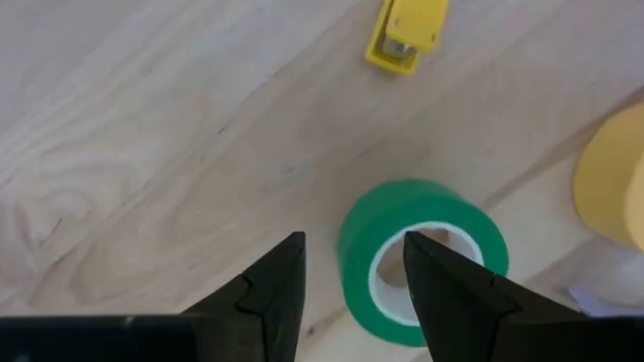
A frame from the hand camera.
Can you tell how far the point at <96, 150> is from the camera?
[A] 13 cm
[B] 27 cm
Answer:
[A] 13 cm
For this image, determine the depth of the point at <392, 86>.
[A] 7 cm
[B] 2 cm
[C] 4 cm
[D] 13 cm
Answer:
[D] 13 cm
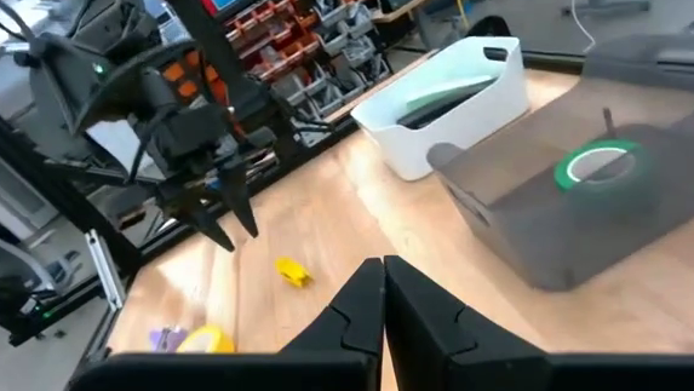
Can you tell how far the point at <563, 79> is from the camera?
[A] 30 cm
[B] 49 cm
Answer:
[B] 49 cm
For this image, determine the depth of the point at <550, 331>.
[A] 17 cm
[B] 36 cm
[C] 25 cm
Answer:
[C] 25 cm
